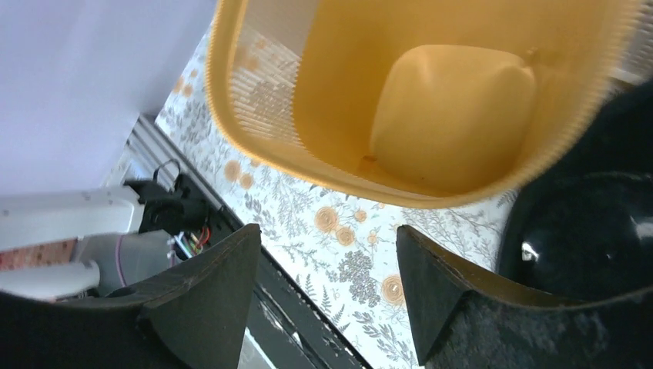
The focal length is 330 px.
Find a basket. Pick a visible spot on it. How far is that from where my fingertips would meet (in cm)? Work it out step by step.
Where the fingertips would meet: at (327, 229), depth ≈ 14.9 cm
Basket: at (296, 84), depth ≈ 33.0 cm
Forward = object depth - fingertip depth = 33.0 - 14.9 = 18.1 cm
Right of the fingertips ≈ -3.3 cm
Down from the fingertips ≈ -12.2 cm
Total distance = sqrt(forward^2 + right^2 + down^2) = sqrt(18.1^2 + (-3.3)^2 + (-12.2)^2) = 22.1 cm
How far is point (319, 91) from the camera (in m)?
0.365
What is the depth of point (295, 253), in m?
0.546
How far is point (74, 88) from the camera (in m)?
0.634
